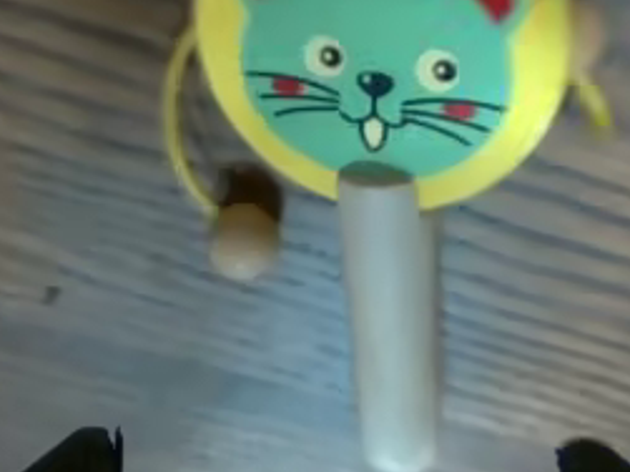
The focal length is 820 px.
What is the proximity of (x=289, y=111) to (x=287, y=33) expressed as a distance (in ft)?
0.036

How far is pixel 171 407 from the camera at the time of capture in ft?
0.525

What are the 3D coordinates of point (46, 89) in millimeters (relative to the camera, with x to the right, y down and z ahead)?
(-42, -23, 127)

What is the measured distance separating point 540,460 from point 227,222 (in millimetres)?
79

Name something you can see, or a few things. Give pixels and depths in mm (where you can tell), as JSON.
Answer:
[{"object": "yellow rattle drum", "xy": [377, 23], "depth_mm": 100}, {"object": "string", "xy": [186, 184]}]

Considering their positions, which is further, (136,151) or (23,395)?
(23,395)

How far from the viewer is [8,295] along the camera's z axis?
149mm

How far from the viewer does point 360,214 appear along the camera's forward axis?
4.52 inches

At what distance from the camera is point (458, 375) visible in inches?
5.91

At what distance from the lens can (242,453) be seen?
16.5cm

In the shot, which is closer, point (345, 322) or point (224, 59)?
point (224, 59)

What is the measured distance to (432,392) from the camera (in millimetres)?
142

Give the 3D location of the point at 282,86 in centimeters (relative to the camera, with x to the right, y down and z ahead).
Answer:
(-0.4, -2.0, 10.7)

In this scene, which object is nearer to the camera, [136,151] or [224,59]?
[224,59]

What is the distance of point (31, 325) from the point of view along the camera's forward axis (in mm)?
152

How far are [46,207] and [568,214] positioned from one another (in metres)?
0.086

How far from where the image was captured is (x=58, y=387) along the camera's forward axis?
0.525 ft
